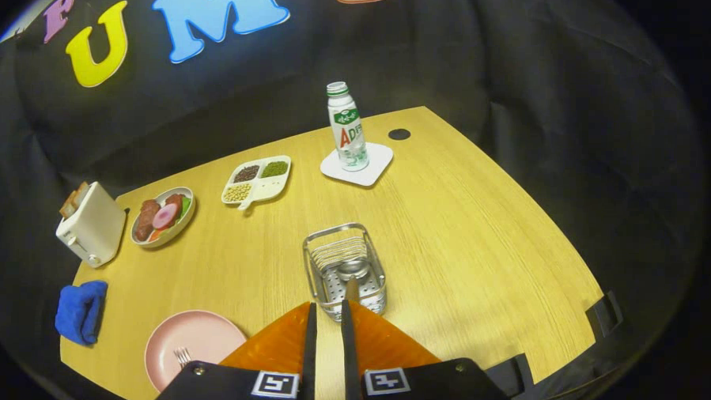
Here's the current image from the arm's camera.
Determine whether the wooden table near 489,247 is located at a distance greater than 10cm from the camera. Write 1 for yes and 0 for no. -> 1
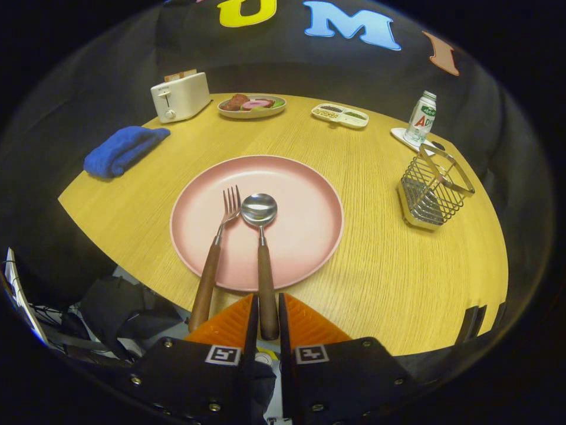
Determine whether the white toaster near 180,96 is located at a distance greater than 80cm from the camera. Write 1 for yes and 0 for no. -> 0
